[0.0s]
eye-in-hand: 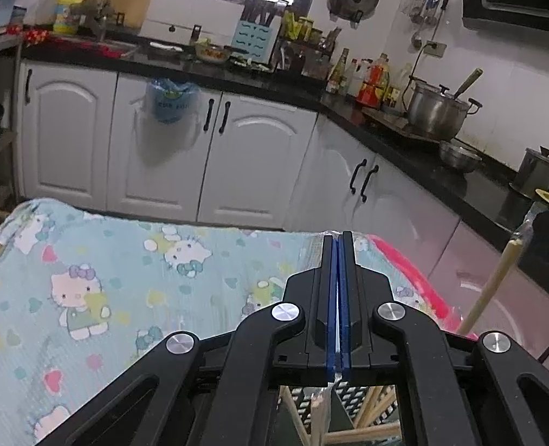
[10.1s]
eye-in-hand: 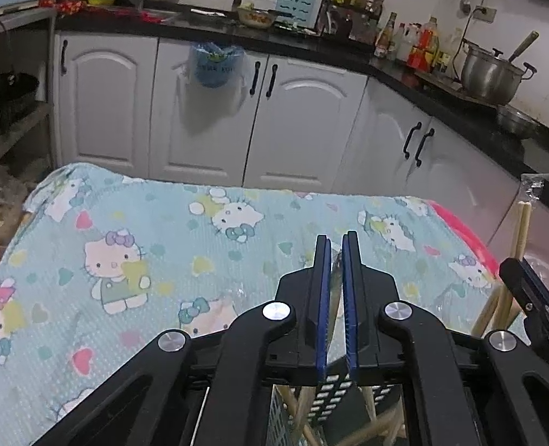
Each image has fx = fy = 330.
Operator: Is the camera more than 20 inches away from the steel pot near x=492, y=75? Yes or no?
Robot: Yes
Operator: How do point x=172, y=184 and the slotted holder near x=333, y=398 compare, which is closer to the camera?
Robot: The slotted holder near x=333, y=398
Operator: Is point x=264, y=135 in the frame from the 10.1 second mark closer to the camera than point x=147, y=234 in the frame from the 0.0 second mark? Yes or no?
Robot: No
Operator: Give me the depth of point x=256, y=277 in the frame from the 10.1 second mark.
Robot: 16.7 inches
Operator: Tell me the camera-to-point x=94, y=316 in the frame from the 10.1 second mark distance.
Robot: 12.7 inches
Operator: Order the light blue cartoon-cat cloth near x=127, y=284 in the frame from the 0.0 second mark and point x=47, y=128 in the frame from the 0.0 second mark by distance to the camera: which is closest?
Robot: The light blue cartoon-cat cloth near x=127, y=284 in the frame from the 0.0 second mark
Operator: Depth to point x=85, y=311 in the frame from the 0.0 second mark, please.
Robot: 15.1 inches
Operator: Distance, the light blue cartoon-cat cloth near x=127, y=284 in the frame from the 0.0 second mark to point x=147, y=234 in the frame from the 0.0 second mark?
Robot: 5.2 inches
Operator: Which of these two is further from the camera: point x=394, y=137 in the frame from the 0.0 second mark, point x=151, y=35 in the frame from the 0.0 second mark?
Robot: Point x=151, y=35 in the frame from the 0.0 second mark
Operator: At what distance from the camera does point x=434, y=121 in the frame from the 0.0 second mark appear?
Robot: 40.9 inches
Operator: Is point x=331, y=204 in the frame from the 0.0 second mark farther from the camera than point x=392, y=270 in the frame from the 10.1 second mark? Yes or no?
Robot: Yes
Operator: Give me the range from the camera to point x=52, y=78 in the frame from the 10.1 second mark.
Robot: 37.9 inches
